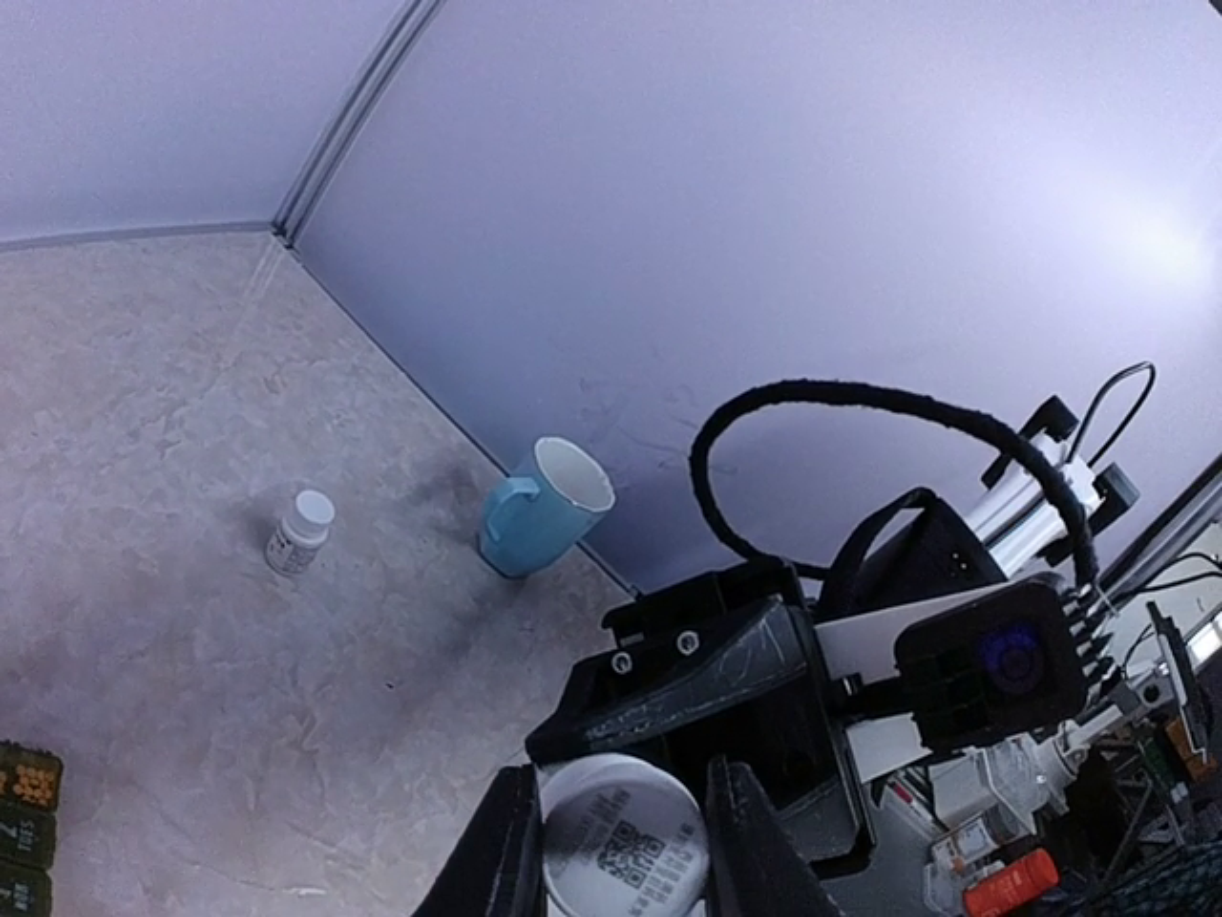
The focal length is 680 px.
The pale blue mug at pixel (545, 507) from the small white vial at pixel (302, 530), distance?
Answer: 19.3 centimetres
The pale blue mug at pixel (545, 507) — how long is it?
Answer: 12.7 centimetres
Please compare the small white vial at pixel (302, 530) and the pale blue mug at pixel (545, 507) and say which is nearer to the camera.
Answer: The small white vial
